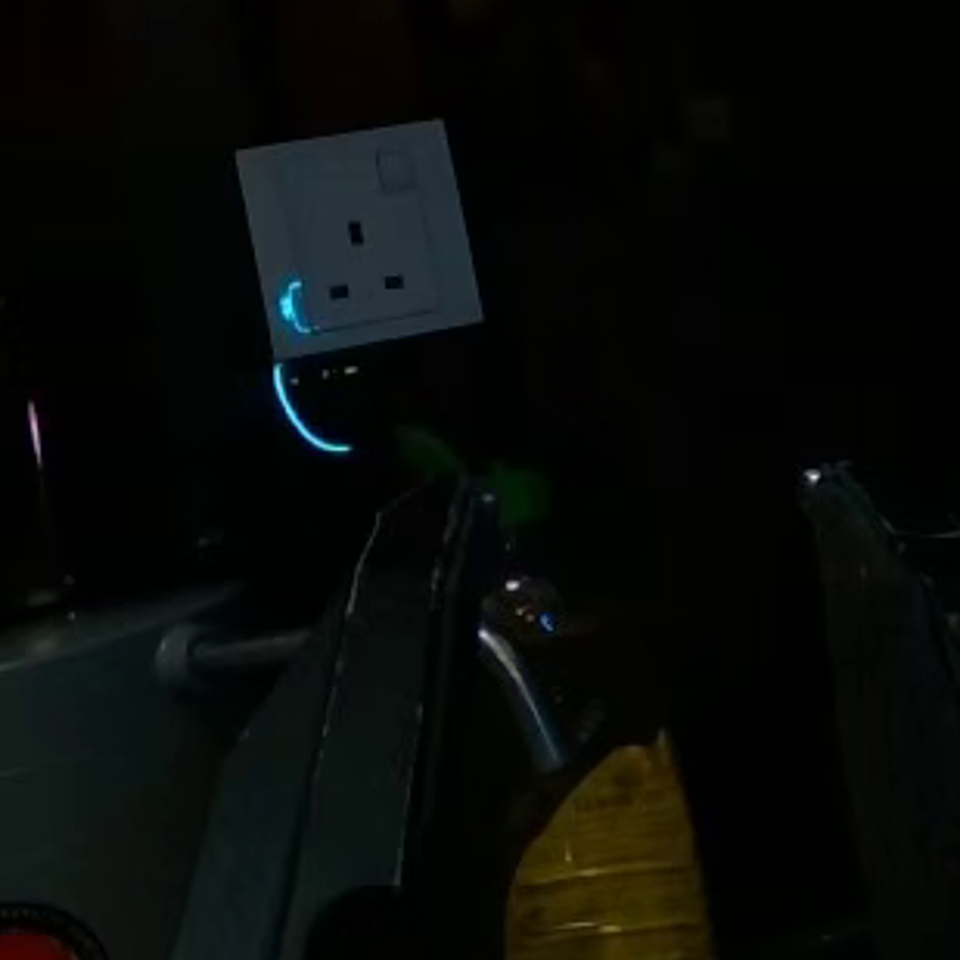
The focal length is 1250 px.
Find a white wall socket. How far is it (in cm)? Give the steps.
Position in the image: (352, 215)
Edge pixels: (339, 137), (379, 341)
Size in the image = sqrt((379 - 339)^2 + (341 - 137)^2) = 208 px
Physical size ≈ 8.3 cm
Distance = focal length * physical size / size in the image = 1250 * 8.3 / 208 = 49.9 cm
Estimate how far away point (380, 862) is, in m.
0.066
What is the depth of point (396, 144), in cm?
50.4
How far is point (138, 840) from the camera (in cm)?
33.4
